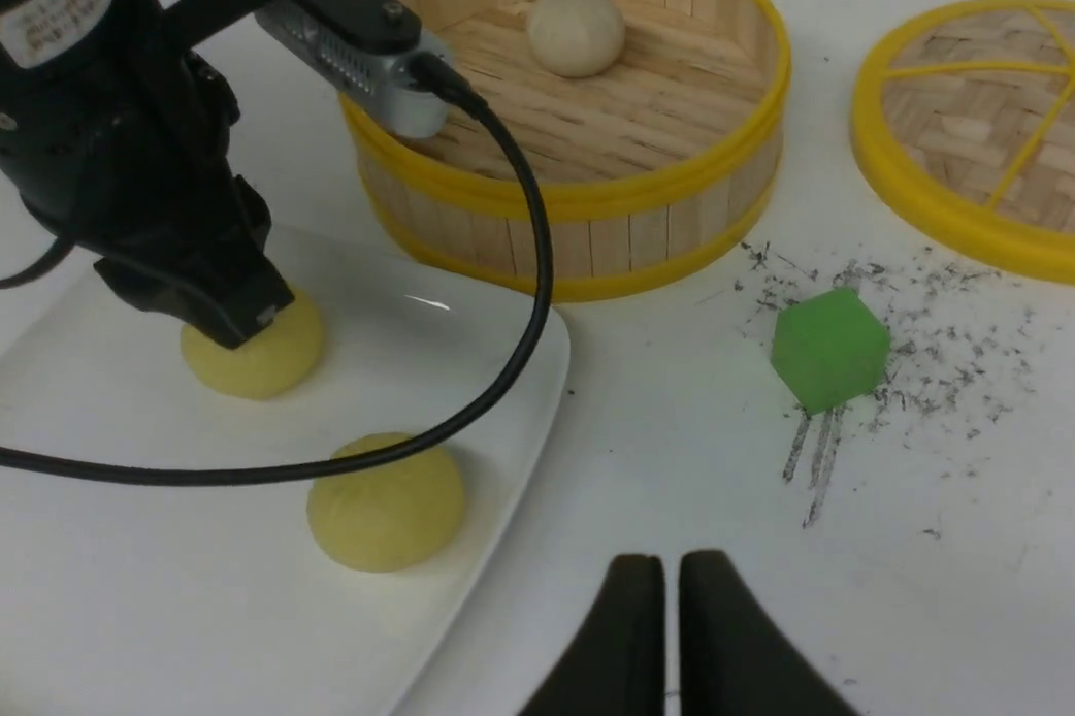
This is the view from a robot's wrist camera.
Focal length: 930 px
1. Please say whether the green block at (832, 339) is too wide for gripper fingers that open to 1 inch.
yes
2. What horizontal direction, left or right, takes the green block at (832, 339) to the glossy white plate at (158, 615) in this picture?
left
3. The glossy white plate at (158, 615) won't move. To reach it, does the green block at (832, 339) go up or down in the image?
down
